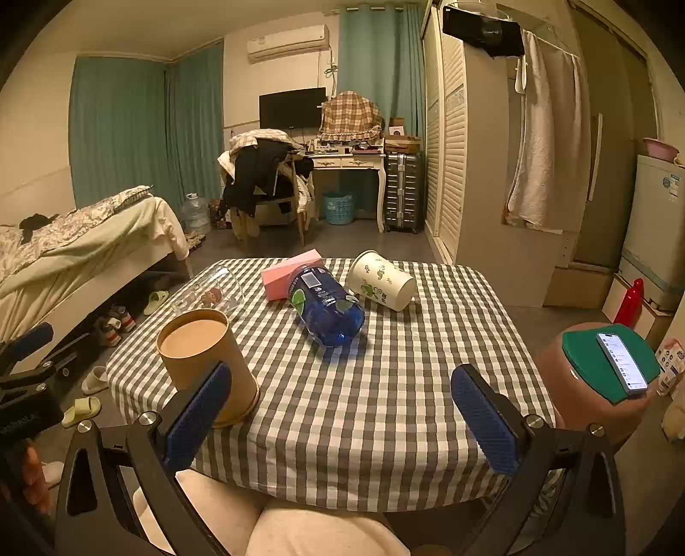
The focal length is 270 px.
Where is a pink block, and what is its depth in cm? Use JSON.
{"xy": [274, 276], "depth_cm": 37.7}
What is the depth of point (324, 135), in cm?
214.9
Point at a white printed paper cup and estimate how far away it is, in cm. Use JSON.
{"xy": [374, 276], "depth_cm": 35.5}
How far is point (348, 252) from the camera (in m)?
1.891
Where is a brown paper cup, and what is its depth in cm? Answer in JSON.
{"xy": [196, 338], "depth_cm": 20.2}
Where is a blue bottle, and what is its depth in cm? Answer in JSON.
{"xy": [332, 315], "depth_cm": 28.2}
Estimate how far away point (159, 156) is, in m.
2.490
